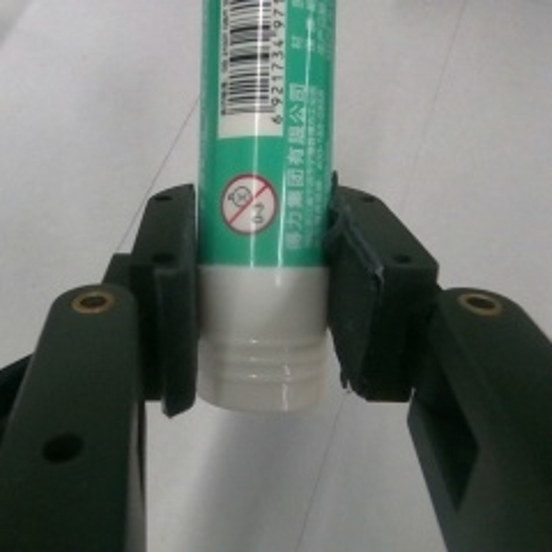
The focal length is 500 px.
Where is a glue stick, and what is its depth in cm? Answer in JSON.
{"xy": [267, 63], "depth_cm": 7.4}
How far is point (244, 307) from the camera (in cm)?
7.6
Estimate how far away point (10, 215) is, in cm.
18.4
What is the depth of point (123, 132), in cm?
19.8
